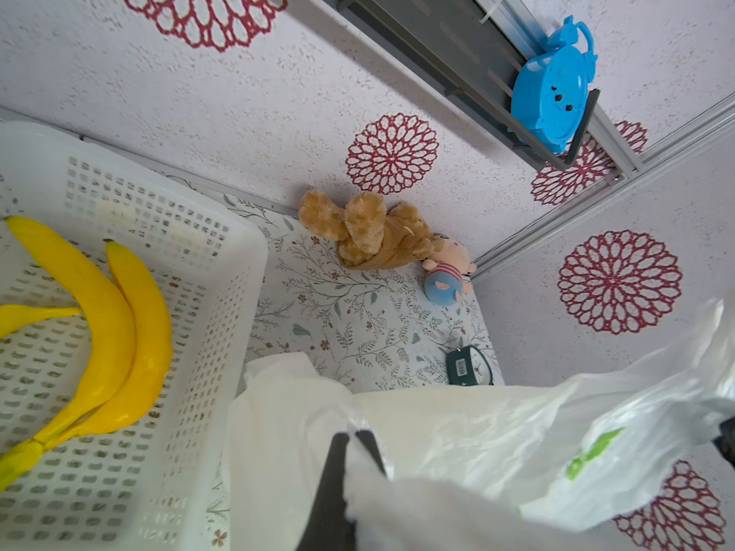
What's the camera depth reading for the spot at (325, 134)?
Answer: 19.0 in
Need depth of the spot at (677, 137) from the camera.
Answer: 24.0 in
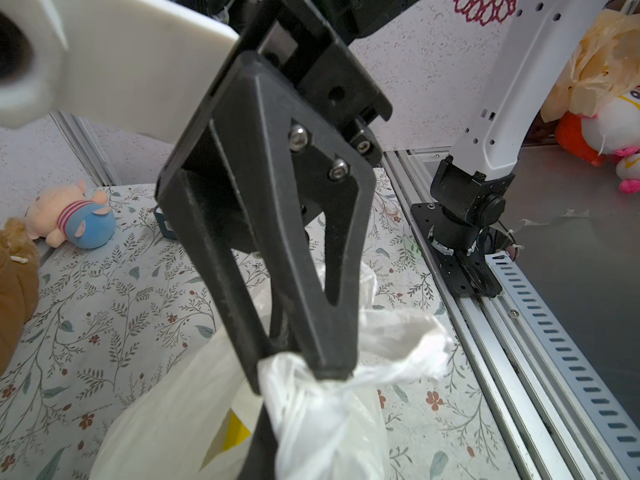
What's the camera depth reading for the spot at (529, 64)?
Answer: 11.3 in
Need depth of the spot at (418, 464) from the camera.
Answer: 11.3 in
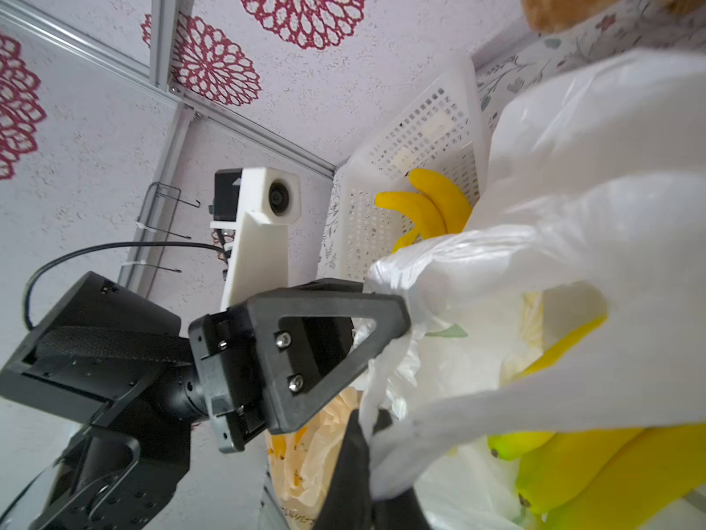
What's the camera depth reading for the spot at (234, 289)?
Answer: 6.7 in
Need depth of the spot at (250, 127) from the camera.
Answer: 29.3 in
